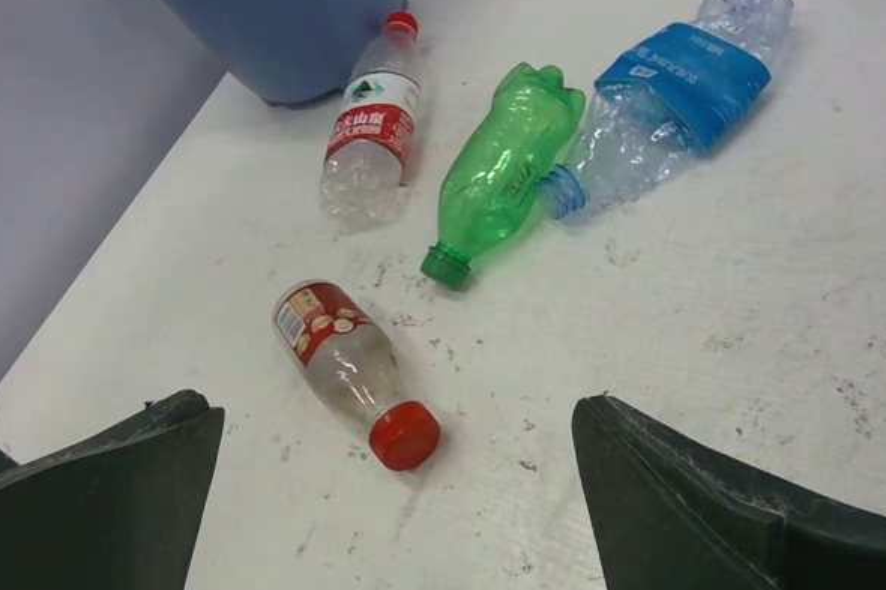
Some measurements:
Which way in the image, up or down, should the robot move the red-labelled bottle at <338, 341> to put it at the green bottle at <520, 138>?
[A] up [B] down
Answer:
[A] up
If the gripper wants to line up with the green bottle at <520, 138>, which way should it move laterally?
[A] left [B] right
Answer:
[B] right
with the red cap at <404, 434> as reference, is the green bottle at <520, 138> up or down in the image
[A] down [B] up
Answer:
[B] up
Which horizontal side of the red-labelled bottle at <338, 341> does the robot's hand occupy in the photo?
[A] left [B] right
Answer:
[B] right
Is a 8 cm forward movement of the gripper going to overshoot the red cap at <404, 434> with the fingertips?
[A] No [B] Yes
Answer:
[A] No
